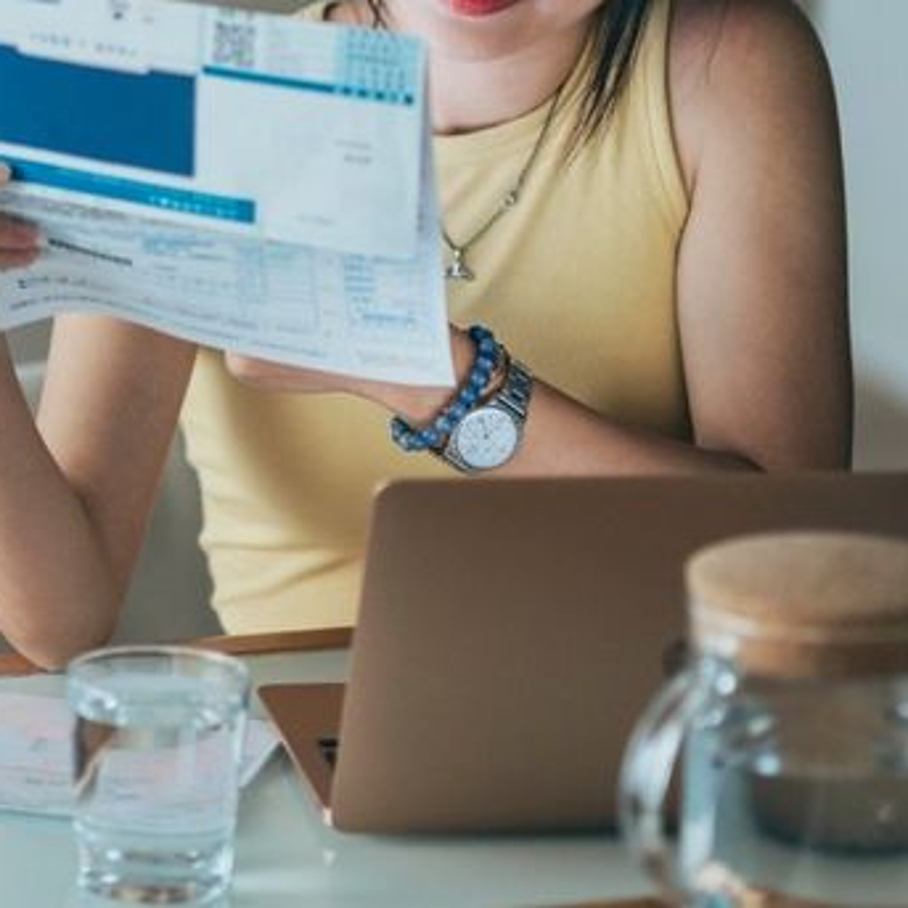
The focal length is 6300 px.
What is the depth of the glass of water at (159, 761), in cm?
255.9
